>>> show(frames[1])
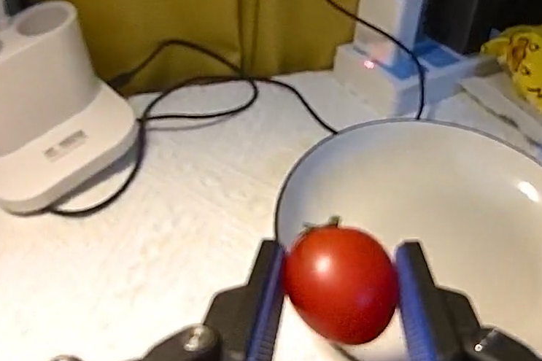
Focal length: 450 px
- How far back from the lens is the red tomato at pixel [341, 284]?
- 102 millimetres.
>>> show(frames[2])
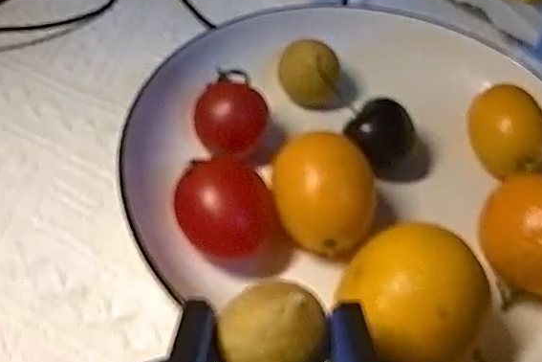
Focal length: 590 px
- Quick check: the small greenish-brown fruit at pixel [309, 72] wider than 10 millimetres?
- Yes.
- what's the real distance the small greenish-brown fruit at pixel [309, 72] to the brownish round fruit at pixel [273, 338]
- 134 millimetres.
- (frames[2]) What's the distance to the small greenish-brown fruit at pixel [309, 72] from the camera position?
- 222 millimetres.
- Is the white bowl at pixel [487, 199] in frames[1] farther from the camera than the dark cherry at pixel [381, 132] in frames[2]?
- Yes.
